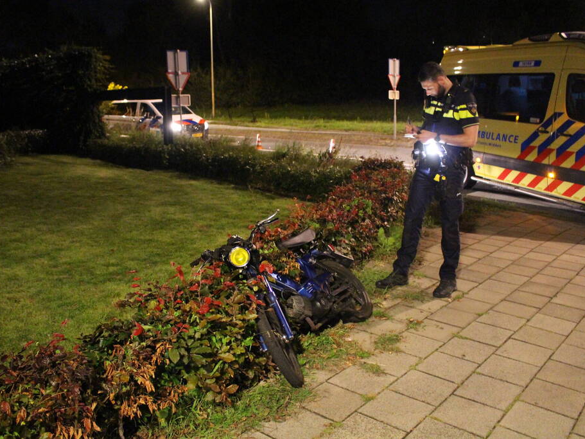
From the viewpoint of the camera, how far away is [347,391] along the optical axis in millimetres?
3742

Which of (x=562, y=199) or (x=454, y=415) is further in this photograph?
(x=562, y=199)

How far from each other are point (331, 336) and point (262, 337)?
3.15ft

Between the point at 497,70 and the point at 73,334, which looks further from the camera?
the point at 497,70

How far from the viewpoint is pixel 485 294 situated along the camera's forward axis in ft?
18.0

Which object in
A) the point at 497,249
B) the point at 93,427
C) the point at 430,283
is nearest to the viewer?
the point at 93,427

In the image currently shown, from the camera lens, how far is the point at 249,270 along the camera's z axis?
3955mm

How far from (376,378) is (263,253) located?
1.32 metres

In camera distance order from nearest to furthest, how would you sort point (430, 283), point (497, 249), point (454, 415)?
point (454, 415), point (430, 283), point (497, 249)

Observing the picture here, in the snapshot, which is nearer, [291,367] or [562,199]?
[291,367]

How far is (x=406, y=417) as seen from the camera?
343cm

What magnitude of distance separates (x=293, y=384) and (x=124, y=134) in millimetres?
15042

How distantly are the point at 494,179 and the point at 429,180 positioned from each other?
16.8ft

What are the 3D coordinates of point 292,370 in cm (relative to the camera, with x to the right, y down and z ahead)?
(0, 95, 370)

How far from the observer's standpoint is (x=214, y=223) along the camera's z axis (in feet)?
28.9

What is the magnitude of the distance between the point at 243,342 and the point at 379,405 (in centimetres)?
91

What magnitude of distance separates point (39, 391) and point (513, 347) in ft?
10.7

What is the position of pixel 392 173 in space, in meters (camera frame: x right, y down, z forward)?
(1.33, -0.62, 7.82)

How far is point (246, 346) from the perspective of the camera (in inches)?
143

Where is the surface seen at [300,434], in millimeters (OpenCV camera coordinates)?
(43, 1200, 3268)

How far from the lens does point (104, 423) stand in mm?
3021

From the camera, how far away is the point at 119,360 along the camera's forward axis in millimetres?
3010

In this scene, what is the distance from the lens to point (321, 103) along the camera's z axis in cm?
4684
